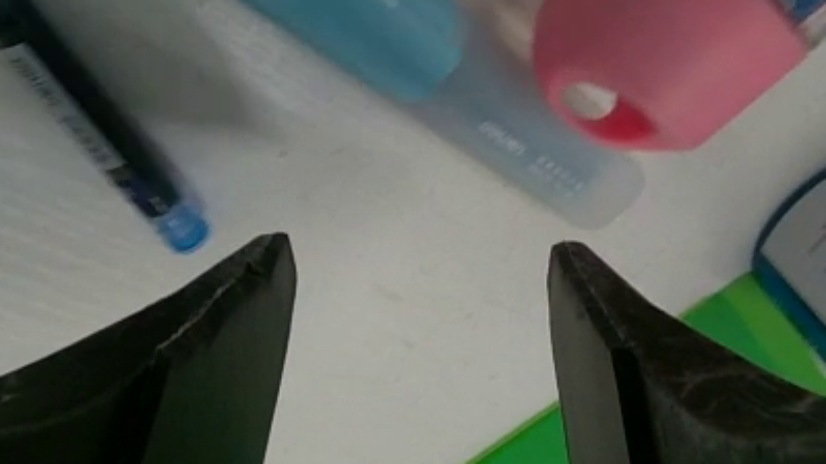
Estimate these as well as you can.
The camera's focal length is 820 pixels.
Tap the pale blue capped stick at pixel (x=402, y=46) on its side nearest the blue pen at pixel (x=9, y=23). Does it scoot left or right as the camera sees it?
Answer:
Right.
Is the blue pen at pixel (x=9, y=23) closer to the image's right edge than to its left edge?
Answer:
No.
